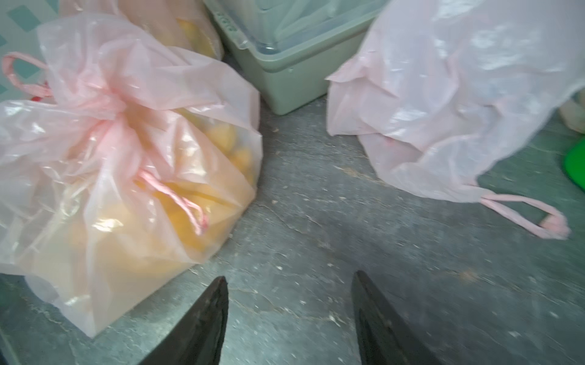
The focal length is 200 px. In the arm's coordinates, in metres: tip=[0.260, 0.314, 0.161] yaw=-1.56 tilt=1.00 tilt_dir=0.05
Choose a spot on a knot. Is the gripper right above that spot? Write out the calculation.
Knot: pixel (107, 104)
Going straight down, the gripper lands at: (295, 301)
Error right in the image ≈ -0.120 m
Error up in the image ≈ 0.102 m
Image right, in the arm's axes = (cos(yaw), sin(yaw)) = (cos(-1.56), sin(-1.56)) = (0.011, -1.000)
Image up, in the arm's axes = (-sin(yaw), cos(yaw)) = (1.000, 0.011)
Move = error right · image right + error up · image up = -0.120 · (0.011, -1.000) + 0.102 · (1.000, 0.011) = (0.101, 0.121) m
Target = tip + move = (0.260, 0.314) + (0.101, 0.121) = (0.361, 0.435) m
Distance to move = √(0.101² + 0.121²) = 0.158 m
Lined up (within 0.02 m)? 0.158 ≥ 0.02, so no
